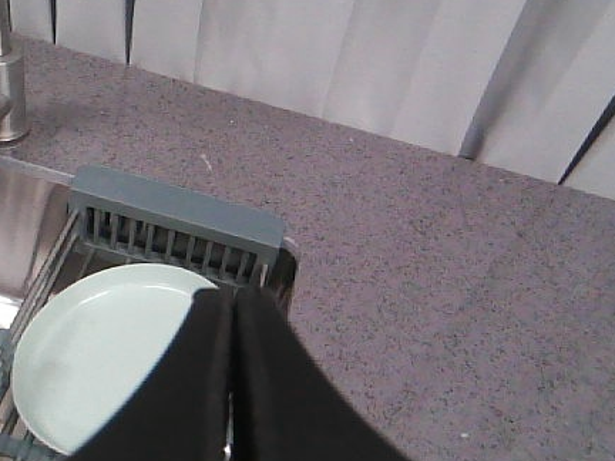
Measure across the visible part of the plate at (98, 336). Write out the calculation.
Physical size ≈ 16.5 cm
Opposite edges: (27, 426), (157, 264)
Size in the image = √((157 − 27)² + (426 − 264)²) = 208 px
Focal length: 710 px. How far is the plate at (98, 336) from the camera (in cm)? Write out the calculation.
Depth = focal length × physical size ÷ size in the image = 710 × 16.5 ÷ 208 = 56.3 cm
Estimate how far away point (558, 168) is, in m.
0.71
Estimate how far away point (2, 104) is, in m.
0.60
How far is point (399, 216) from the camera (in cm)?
65.7
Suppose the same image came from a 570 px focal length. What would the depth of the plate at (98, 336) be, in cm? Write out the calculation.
Depth = focal length × physical size ÷ size in the image = 570 × 16.5 ÷ 208 = 45.2 cm
